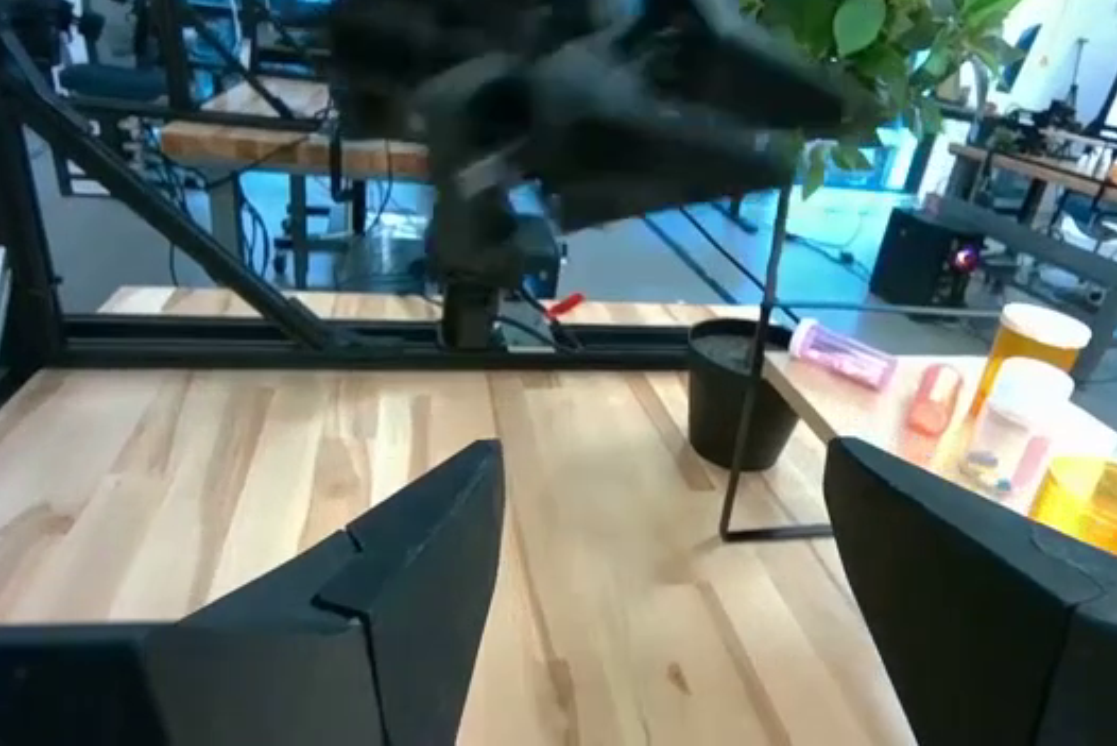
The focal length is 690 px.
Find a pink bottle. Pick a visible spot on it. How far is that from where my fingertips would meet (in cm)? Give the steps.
Where the fingertips would meet: at (682, 474), depth ≈ 10.9 cm
Pink bottle: at (820, 345), depth ≈ 44.4 cm
Ahead = object depth − fingertip depth = 44.4 − 10.9 = 33.5 cm
Right of the fingertips ≈ 12.2 cm
Down from the fingertips ≈ -2.6 cm
Distance = √(ahead² + right² + down²) = √(33.5² + 12.2² + (-2.6)²) = 35.7 cm
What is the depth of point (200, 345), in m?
0.62
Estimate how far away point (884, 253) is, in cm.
364.3
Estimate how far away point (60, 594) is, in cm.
38.3
